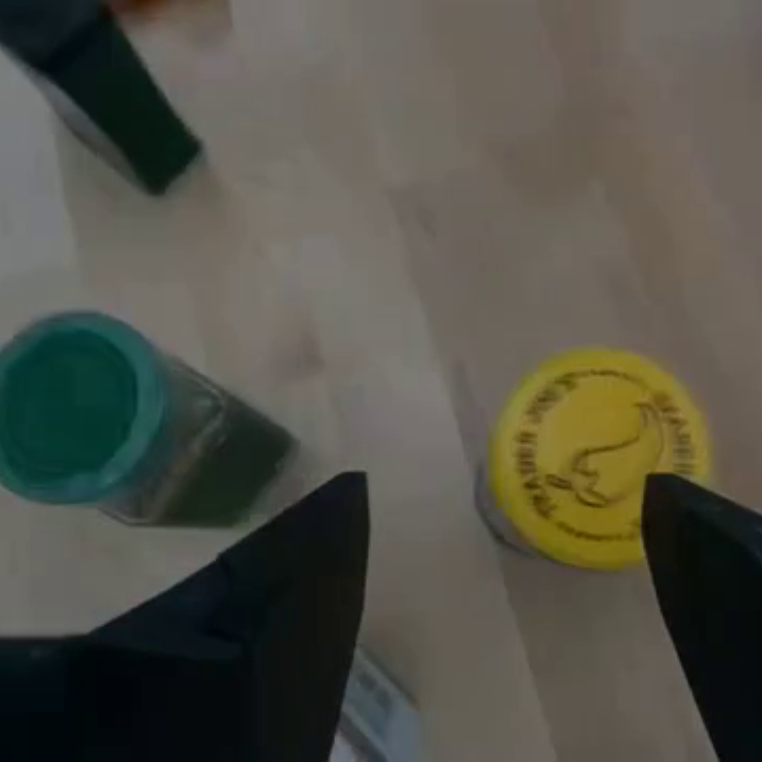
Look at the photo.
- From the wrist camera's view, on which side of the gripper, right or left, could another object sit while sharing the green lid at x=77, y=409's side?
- left
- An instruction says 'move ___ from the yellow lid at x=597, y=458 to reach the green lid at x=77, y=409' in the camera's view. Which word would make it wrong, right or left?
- right
